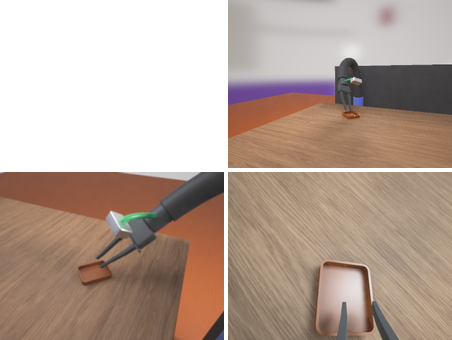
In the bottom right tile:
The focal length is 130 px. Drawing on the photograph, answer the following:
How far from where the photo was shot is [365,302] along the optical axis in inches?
7.24

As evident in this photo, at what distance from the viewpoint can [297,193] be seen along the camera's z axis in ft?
0.825

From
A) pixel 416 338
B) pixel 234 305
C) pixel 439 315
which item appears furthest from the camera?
pixel 439 315

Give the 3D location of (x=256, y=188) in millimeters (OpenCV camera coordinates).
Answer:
(-146, -118, 229)

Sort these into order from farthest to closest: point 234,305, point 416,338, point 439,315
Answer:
point 439,315 > point 416,338 > point 234,305

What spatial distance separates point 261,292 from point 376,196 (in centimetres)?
31.2

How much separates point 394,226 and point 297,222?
0.204 m

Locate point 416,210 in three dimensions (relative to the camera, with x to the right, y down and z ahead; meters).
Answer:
(0.202, -0.120, 0.346)

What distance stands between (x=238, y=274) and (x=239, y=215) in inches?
3.74

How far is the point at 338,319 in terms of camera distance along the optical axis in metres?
0.163

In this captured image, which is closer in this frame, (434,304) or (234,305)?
(234,305)

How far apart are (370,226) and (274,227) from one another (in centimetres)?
17.7

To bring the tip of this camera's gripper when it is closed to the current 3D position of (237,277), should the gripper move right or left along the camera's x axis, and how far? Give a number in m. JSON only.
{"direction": "left", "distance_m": 0.144}

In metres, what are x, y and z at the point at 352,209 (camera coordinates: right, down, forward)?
(0.026, -0.096, 0.274)

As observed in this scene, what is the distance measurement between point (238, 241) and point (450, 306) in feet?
1.148

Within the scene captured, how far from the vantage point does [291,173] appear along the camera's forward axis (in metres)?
0.275

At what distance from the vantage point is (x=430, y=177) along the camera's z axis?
0.488 meters

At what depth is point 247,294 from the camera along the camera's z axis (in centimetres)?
15.2

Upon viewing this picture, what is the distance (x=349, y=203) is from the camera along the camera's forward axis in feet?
0.927

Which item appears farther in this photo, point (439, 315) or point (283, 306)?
point (439, 315)

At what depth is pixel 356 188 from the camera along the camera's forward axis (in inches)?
12.41

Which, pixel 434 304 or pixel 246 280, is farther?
pixel 434 304

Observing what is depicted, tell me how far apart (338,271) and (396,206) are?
0.804ft

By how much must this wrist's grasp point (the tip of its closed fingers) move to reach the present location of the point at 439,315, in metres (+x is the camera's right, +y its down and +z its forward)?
(0.140, 0.040, 0.064)

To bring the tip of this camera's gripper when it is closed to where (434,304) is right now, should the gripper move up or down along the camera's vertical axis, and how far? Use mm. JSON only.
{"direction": "down", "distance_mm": 24}

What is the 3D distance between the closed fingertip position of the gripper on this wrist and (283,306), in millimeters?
90

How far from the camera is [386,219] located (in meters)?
0.291
